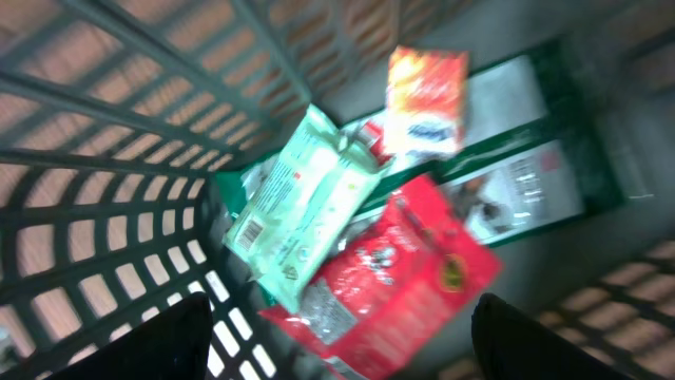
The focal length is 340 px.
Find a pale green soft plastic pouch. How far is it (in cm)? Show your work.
Position in the image: (324, 177)
Edge pixels: (257, 279), (345, 144)
Size in the image = √((345 - 257)² + (279 - 144)²) = 161 px
Real size ≈ 11.8 cm
Distance = focal length · real size / size in the image = 340 · 11.8 / 161 = 24.9 cm
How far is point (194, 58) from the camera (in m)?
0.140
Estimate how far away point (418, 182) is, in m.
0.241
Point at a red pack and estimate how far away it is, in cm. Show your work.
Position in the image: (413, 268)
Edge pixels: (315, 353), (460, 224)
Size in the image = √((460 - 315)² + (353 - 224)²) = 194 px
Real size ≈ 14.6 cm
Distance = focal length · real size / size in the image = 340 · 14.6 / 194 = 25.6 cm
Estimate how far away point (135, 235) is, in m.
0.214
